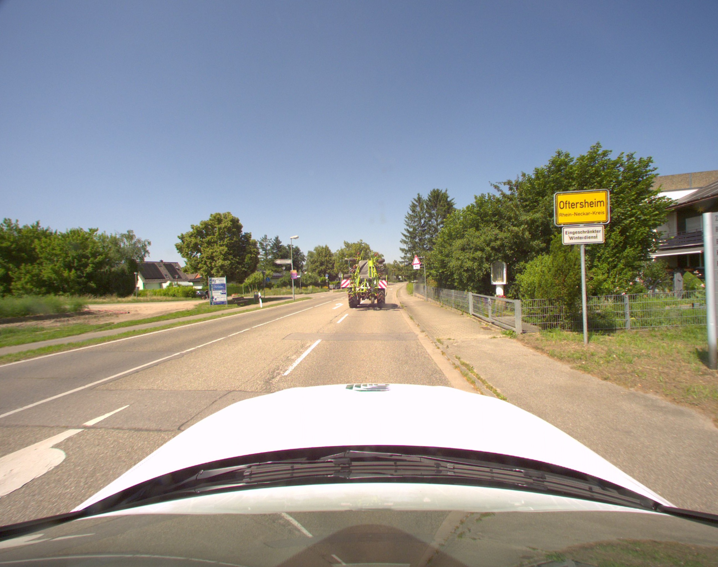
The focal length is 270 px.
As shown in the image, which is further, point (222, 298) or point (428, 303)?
point (222, 298)

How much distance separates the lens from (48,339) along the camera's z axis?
1077cm

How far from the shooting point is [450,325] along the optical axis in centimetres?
927

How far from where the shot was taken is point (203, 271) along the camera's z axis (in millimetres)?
25982

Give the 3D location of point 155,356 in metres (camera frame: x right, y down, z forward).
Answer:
(-4.70, 1.65, 6.05)

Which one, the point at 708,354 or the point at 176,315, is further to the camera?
the point at 176,315

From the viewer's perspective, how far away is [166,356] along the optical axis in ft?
19.8

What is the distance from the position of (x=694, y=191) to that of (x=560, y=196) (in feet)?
94.6

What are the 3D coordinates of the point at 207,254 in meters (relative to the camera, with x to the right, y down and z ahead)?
(-14.96, -2.57, 25.75)

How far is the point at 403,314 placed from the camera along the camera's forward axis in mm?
13476

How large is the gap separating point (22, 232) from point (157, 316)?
149ft

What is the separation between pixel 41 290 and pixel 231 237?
1398 inches

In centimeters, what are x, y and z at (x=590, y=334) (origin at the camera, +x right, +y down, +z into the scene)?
(512, 118, 608)

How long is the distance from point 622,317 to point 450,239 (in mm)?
6699

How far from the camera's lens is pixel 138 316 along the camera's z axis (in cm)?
1968

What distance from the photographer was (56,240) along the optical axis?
45.9 metres

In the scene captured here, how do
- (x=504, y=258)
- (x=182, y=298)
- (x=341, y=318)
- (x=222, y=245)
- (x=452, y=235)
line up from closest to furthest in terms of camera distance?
(x=504, y=258) < (x=341, y=318) < (x=452, y=235) < (x=222, y=245) < (x=182, y=298)

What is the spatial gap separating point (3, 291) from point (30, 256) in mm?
6738

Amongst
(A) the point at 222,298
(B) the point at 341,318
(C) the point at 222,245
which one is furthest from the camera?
(C) the point at 222,245

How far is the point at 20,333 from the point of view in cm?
1254

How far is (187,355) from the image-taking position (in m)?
6.10

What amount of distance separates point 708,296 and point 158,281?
84.4 meters

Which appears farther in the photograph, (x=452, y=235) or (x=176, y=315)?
(x=176, y=315)
